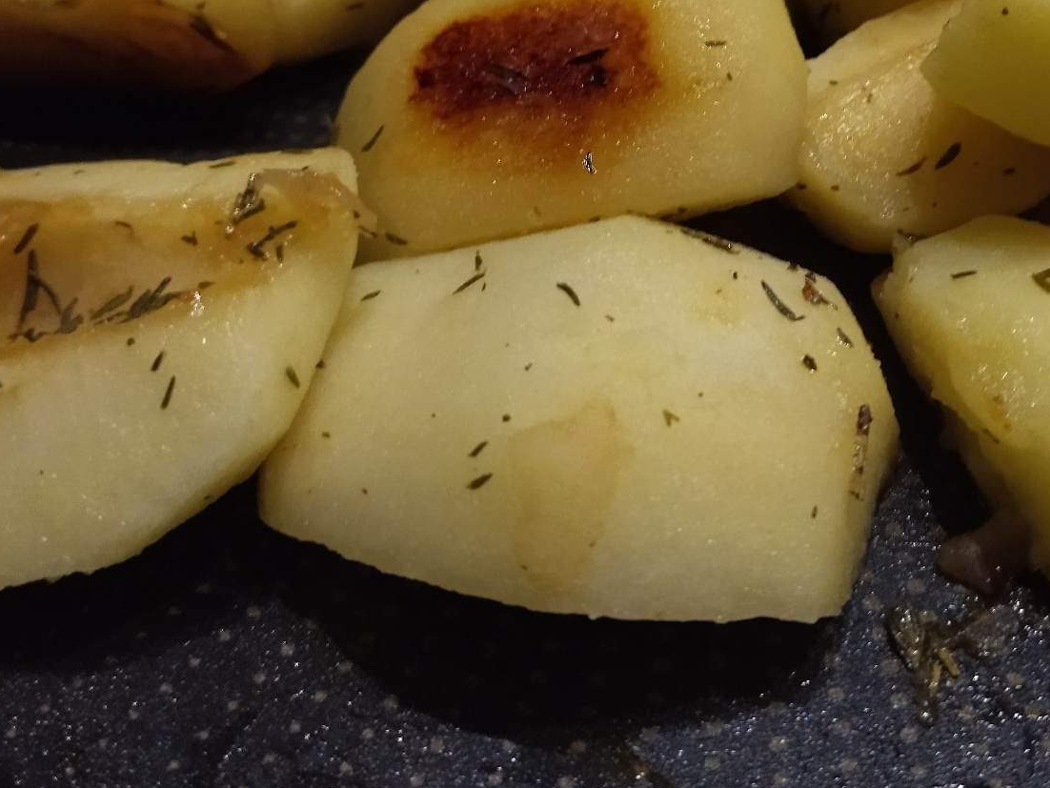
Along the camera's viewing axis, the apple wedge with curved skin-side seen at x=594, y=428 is 15.7 cm out.
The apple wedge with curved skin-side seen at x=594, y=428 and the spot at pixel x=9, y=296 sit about 5.9 cm from each other.
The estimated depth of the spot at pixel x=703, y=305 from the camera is 16.5 cm.
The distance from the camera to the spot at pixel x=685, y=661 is 16.2 cm.
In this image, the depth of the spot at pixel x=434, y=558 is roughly 15.8 cm.
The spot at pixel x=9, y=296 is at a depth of 17.2 cm.
